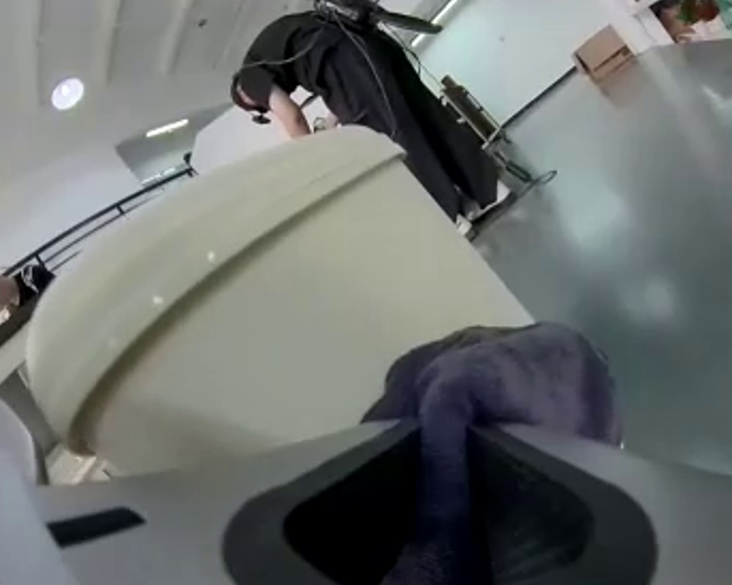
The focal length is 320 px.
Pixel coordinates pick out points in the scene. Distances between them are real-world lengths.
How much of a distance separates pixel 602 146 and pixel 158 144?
7640 mm

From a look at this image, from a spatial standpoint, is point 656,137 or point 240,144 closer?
point 656,137

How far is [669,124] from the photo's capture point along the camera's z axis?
567 mm

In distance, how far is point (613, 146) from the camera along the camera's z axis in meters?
0.80

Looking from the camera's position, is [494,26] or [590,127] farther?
[494,26]

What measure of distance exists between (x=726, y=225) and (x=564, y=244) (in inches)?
15.35

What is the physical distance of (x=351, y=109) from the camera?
1212 millimetres

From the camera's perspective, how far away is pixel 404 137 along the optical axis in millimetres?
1233

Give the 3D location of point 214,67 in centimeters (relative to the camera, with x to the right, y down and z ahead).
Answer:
(-359.9, -481.1, 607.2)

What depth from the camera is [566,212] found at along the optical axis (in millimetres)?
770

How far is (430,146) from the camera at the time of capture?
126.0 cm

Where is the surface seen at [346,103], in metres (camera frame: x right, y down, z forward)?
(-0.105, -0.771, 1.208)

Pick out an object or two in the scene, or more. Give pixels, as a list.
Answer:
- dark purple cloth (494,385)

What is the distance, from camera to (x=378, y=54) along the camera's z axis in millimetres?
1122

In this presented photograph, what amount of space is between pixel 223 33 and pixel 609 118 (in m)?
7.42

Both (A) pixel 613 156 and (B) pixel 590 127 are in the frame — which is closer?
(A) pixel 613 156

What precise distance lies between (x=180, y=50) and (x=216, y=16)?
0.95 metres

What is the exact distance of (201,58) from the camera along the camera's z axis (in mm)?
5600
